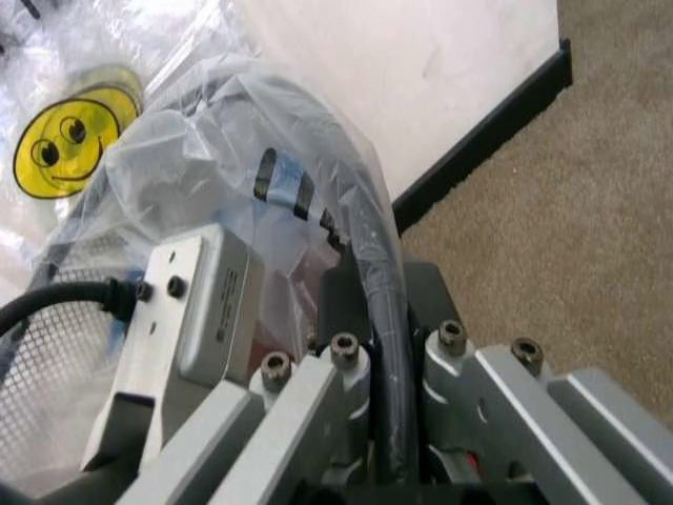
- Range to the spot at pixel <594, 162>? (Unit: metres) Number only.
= 0.438
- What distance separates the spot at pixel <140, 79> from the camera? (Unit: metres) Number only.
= 0.323
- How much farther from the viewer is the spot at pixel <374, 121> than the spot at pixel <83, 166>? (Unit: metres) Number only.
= 0.110
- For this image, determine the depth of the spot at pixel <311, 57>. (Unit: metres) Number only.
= 0.387
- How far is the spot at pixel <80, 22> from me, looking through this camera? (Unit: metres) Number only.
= 0.294
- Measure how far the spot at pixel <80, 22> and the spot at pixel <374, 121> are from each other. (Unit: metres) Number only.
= 0.315
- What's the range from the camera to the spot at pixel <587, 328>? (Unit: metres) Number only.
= 0.366
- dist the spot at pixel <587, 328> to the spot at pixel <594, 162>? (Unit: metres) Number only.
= 0.178
